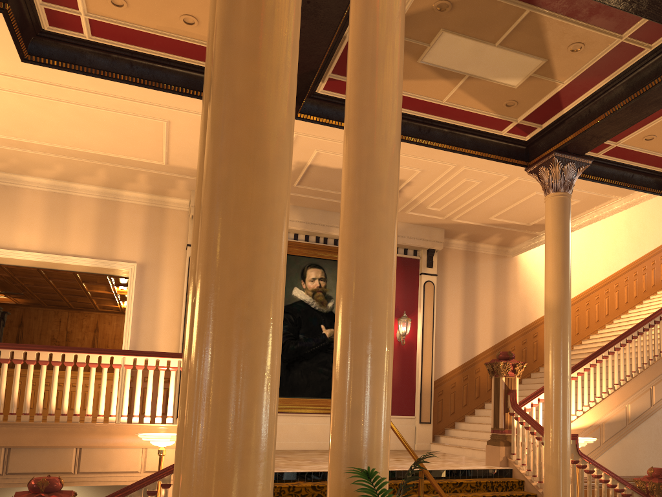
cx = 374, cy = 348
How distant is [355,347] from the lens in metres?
3.14

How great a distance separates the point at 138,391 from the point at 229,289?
5.39 m

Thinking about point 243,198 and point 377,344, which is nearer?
point 243,198

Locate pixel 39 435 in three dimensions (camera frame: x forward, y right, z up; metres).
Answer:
(6.44, -3.83, -0.99)

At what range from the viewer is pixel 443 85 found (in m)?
6.72

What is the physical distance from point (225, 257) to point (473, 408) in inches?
443

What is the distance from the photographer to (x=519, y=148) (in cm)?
808

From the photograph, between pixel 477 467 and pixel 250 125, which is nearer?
pixel 250 125

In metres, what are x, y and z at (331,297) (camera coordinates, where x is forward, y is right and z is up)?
(11.62, -0.91, 1.06)

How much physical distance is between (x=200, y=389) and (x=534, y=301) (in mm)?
12589

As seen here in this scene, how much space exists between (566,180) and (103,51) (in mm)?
5934

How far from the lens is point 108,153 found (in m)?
9.01

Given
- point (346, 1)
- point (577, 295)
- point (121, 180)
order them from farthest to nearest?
point (577, 295), point (121, 180), point (346, 1)

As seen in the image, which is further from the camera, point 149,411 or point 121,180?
point 121,180

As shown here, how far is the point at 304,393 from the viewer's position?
11238mm

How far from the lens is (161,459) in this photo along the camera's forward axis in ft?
20.5

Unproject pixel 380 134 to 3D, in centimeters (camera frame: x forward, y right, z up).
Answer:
(328, 1, 125)

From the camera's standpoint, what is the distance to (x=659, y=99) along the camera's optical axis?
6.36m

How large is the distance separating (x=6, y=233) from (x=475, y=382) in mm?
9748

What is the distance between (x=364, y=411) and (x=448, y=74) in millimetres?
4955

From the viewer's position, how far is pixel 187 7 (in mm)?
5510

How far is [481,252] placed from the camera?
13.3 m

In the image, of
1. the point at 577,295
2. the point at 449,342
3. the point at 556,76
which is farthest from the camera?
the point at 577,295
